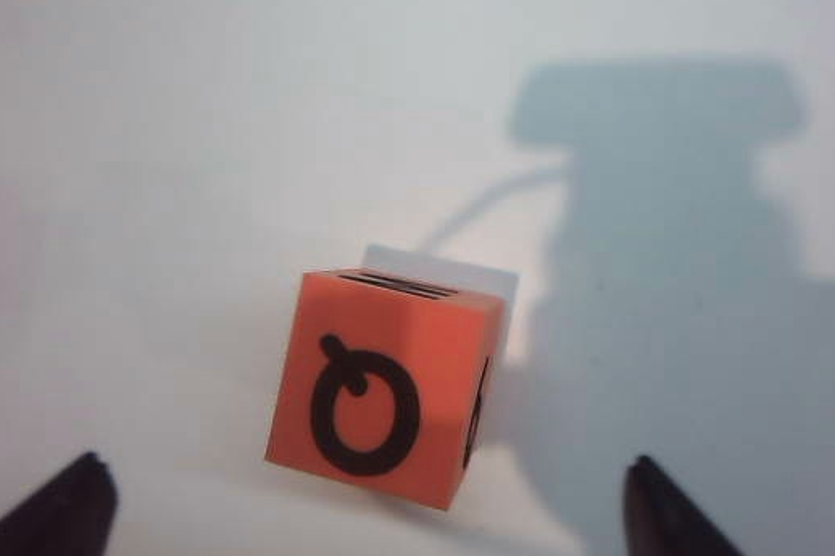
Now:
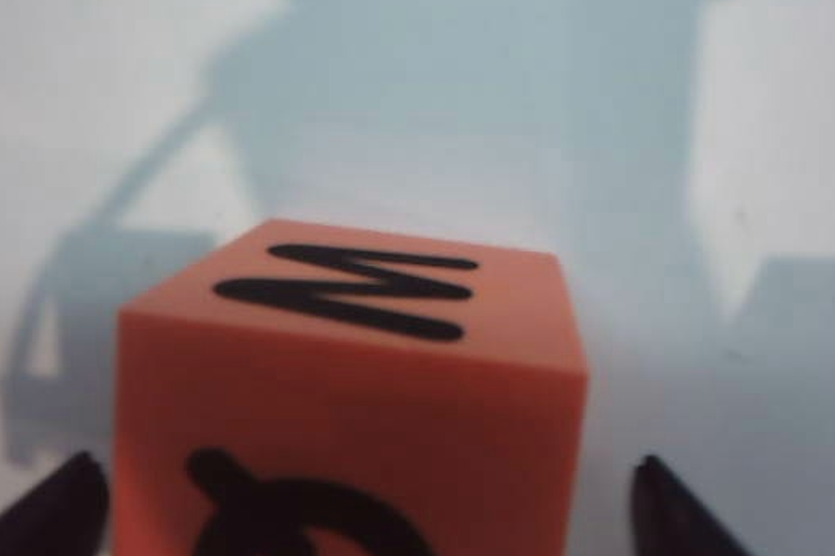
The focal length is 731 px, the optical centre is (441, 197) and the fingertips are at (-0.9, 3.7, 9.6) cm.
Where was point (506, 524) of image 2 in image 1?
[450, 374]
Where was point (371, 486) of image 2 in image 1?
[393, 351]
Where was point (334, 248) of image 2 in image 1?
[393, 279]
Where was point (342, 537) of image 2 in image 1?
[379, 378]
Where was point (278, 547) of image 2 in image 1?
[352, 381]
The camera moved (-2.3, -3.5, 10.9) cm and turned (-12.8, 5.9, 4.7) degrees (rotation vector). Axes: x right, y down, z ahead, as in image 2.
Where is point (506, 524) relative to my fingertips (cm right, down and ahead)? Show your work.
In image 1: (450, 374)
Lens distortion: small
With the camera's turn undone = (450, 374) rotated by (12.8, -5.9, -4.7) degrees = (383, 209)
Disparity in y = 209 - 524 = -315 px
Pixels from centre = 209 - 197 = 12 px
Depth = (focal length · move down - pixels from centre · move ahead) / disparity = (731 · (-3.5) - 12 · 10.9) / (-315) = (-2558.5 - 130.8) / (-315) = -2689.3 / (-315) = 8.5 cm
Right of the camera = (x - centre x) · depth / focal length = (506 - 441) · 8.5 / 731 = 0.8 cm
Down from the camera = (y - centre y) · depth / focal length = (524 - 197) · 8.5 / 731 = 3.8 cm
Offset = (right, down, depth) - fingertips = (0.8, 3.8, 8.5) - (-0.9, 3.7, 9.6) = (1.7, 0.1, -1.1) cm
Between the fingers? yes
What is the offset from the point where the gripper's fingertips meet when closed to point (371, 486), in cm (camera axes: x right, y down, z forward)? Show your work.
In image 1: (393, 351)
Lens distortion: small
With the camera's turn undone = (393, 351) rotated by (12.8, -5.9, -4.7) degrees = (324, 193)
Disparity in y = 193 - 486 = -293 px
Pixels from centre = 193 - 197 = -4 px
Depth = (focal length · move down - pixels from centre · move ahead) / disparity = (731 · (-3.5) - (-4) · 10.9) / (-293) = (-2558.5 - (-43.6)) / (-293) = -2514.9 / (-293) = 8.6 cm
Right of the camera = (x - centre x) · depth / focal length = (371 - 441) · 8.6 / 731 = -0.8 cm
Down from the camera = (y - centre y) · depth / focal length = (486 - 197) · 8.6 / 731 = 3.4 cm
Offset = (right, down, depth) - fingertips = (-0.8, 3.4, 8.6) - (-0.9, 3.7, 9.6) = (0.1, -0.3, -1.0) cm
Between the fingers? yes
